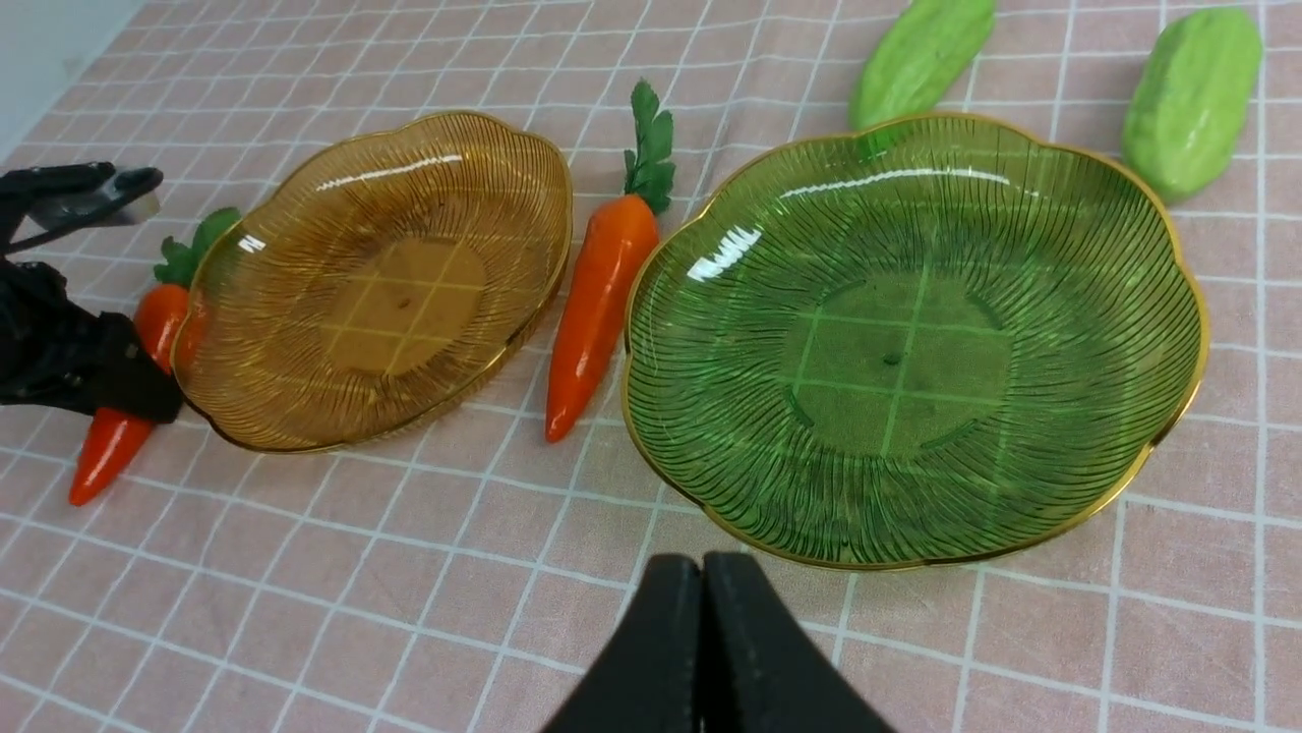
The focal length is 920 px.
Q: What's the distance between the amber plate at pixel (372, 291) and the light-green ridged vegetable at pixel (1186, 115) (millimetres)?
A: 453 millimetres.
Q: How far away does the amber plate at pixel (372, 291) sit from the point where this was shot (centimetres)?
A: 58 centimetres.
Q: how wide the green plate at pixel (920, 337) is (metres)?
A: 0.25 metres.
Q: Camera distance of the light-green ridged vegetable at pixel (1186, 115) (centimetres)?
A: 42 centimetres.
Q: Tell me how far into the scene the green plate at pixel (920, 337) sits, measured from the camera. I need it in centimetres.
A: 44 centimetres.
